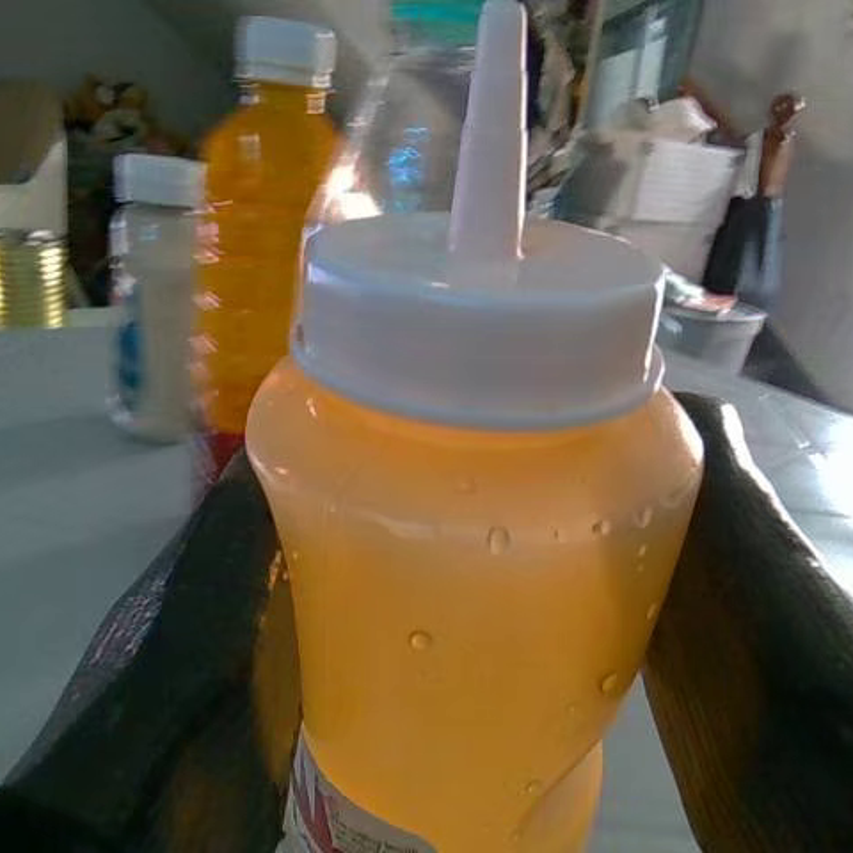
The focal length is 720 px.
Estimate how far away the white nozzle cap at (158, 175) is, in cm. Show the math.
Real size ≈ 2.0 cm
Endpoints: (156, 203), (161, 157)
Size in the image = √((161 - 156)² + (203 - 157)²) = 46 px
Distance = focal length × real size / size in the image = 720 × 2.0 / 46 = 31.3 cm
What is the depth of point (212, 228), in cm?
23.8
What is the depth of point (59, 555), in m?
0.27
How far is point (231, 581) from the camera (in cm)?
6.1
